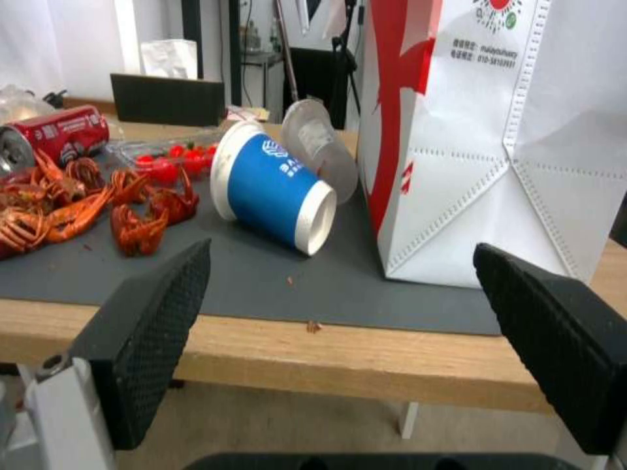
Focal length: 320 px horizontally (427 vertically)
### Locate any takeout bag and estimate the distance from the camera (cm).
(510, 130), 26cm

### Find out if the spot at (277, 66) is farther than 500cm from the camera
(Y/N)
N

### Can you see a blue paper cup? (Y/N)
Y

